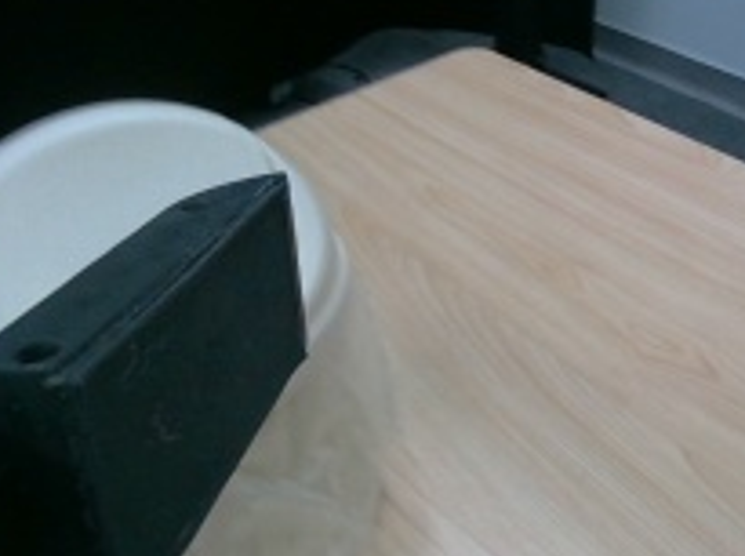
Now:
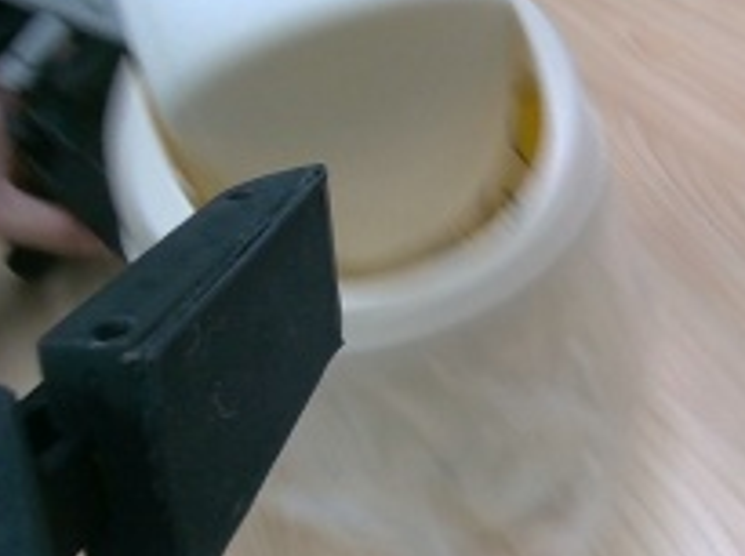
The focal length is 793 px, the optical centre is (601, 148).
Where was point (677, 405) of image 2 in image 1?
[431, 511]
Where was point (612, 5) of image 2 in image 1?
[411, 159]
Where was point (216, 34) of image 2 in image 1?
[11, 192]
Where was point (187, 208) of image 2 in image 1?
out of view
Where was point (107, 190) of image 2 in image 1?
out of view
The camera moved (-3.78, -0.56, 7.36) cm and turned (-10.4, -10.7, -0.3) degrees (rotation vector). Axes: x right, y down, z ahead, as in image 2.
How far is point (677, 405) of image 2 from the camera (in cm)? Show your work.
In image 1: (431, 511)
Lens distortion: small
Corrected for the turn = (431, 511) rotated by (10.4, 10.7, 0.3) degrees = (586, 342)
Shift in x = 586 - 677 = -91 px
Pixels from centre = 586 - 601 = -15 px
Depth = (focal length * move right - pixels from centre * move ahead) / shift = (793 * (-3.78) - (-15) * 7.36) / (-91) = (-2997.54 - (-110.4)) / (-91) = -2887.14 / (-91) = 31.7 cm
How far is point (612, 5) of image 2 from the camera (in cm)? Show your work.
In image 1: (411, 159)
Lens distortion: small
Corrected for the turn = (411, 159) rotated by (10.4, 10.7, 0.3) degrees = (562, 14)
Shift in x = 562 - 612 = -50 px
Pixels from centre = 562 - 601 = -39 px
Depth = (focal length * move right - pixels from centre * move ahead) / shift = (793 * (-3.78) - (-39) * 7.36) / (-50) = (-2997.54 - (-287.04)) / (-50) = -2710.5 / (-50) = 54.2 cm
